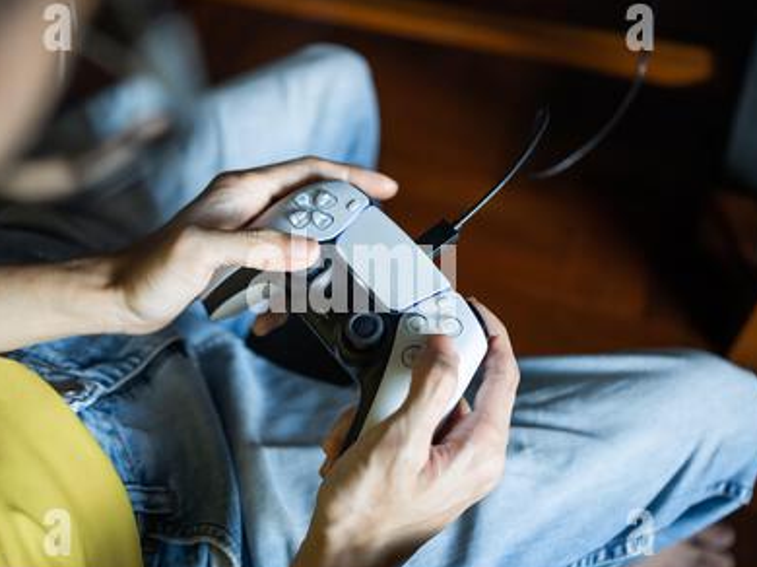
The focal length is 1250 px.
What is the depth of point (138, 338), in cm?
75.6
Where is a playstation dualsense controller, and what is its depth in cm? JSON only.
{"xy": [358, 296], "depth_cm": 68.1}
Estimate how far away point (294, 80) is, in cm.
86.4
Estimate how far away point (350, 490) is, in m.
0.618
